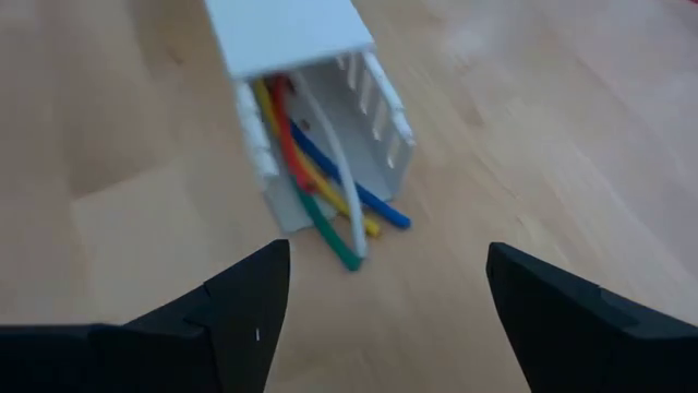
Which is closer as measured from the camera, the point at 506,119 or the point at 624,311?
the point at 624,311

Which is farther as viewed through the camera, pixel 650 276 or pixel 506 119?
pixel 506 119

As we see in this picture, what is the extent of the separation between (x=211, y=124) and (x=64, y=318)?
90mm

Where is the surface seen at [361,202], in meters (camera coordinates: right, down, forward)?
(0.004, 0.002, 0.146)

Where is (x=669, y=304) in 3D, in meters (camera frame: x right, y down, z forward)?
(0.117, 0.039, 0.131)

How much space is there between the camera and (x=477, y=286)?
0.427ft

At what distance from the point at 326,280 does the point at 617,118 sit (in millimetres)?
161

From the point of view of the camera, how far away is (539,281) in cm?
7.9

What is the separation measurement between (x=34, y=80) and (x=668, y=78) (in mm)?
319

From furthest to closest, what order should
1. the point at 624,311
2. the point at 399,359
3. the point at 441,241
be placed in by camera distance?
the point at 441,241 → the point at 399,359 → the point at 624,311

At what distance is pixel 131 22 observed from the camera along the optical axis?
0.190 metres

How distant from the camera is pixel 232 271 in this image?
84mm

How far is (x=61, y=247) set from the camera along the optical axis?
13.0 cm

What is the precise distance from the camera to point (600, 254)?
139 mm

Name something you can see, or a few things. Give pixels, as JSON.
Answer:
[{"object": "cables", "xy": [326, 197]}]

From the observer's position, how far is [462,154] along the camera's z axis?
15.8 centimetres

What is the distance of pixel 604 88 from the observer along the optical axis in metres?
0.182

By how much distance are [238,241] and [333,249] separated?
0.036 metres
